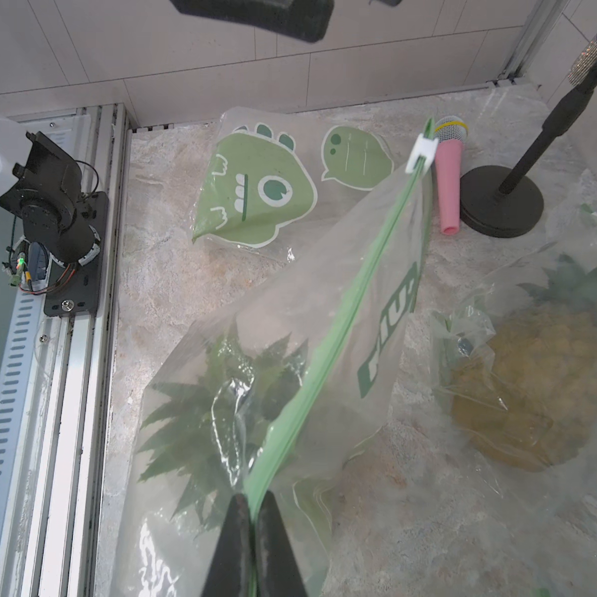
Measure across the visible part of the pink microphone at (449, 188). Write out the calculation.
Real span: about 16.7 cm
Opposite edges: (449, 235), (451, 116)
Span in the image = sqrt((451 - 449)^2 + (235 - 116)^2) = 119 px
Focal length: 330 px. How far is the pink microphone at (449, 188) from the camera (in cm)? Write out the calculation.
Distance from the camera = focal length * real span / span in the image = 330 * 16.7 / 119 = 46.3 cm
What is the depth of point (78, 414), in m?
0.406
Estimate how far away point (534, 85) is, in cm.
59.0
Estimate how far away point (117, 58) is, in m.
0.585
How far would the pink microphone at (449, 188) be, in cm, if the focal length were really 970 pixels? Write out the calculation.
Distance from the camera = focal length * real span / span in the image = 970 * 16.7 / 119 = 136.1 cm
